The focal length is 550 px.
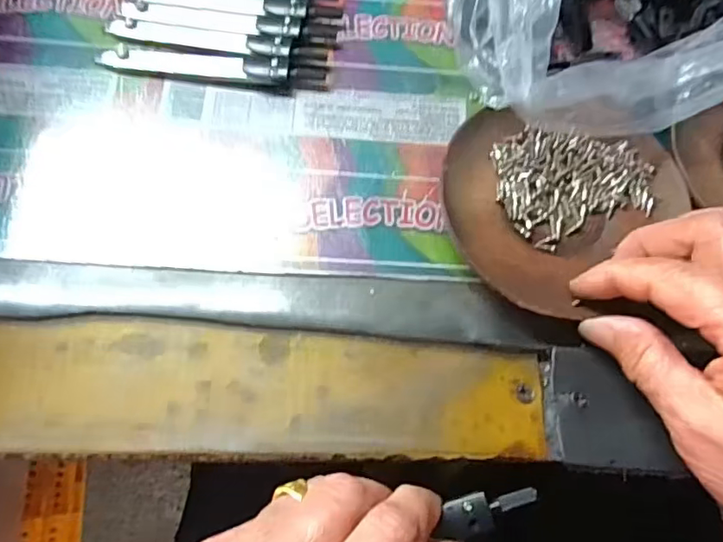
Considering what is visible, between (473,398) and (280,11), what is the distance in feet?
0.722

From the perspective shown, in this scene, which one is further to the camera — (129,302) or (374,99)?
(374,99)

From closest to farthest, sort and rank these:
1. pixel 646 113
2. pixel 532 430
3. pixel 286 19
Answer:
pixel 532 430
pixel 646 113
pixel 286 19

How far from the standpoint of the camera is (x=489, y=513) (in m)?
0.193

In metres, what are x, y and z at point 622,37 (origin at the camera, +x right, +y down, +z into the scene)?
(0.146, -0.129, 0.307)

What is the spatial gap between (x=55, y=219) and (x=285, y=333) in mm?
118

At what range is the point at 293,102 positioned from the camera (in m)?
0.284

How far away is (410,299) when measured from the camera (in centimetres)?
24.2

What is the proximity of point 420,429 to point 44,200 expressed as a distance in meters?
0.198

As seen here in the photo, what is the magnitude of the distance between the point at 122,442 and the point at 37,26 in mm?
222

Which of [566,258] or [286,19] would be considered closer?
[566,258]

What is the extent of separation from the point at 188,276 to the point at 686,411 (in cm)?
20.5

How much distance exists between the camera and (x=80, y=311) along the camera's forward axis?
0.234m

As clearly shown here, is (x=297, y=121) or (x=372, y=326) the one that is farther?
(x=297, y=121)

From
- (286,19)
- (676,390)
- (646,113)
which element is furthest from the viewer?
(286,19)

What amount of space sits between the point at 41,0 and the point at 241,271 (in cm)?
19.2

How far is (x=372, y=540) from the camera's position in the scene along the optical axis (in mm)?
160

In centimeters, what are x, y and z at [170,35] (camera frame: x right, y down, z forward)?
(-9.8, -12.1, 29.0)

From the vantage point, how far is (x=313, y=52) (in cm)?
29.0

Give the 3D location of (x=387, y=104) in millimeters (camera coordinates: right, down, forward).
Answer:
(14, -86, 287)

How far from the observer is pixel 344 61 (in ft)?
0.962

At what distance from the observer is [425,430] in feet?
0.744

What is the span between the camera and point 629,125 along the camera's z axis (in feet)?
0.864
